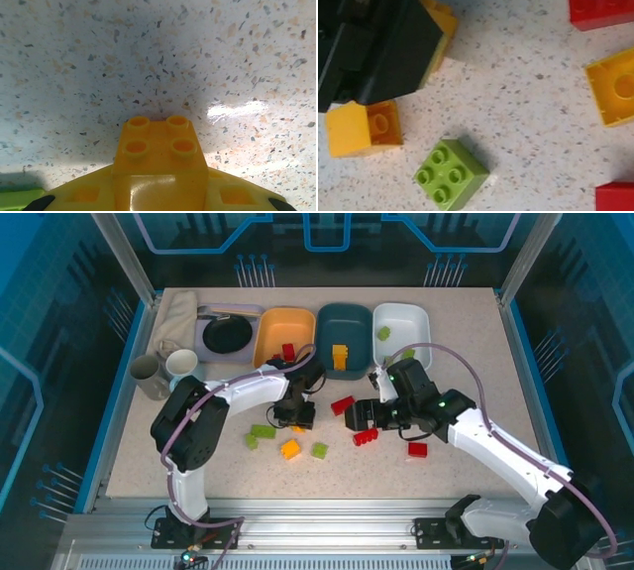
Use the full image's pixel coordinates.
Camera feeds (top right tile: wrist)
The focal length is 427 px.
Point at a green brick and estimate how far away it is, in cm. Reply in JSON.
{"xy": [452, 175], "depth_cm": 24.7}
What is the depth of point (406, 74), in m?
0.224
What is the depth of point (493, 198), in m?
0.254
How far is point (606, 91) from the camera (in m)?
0.202
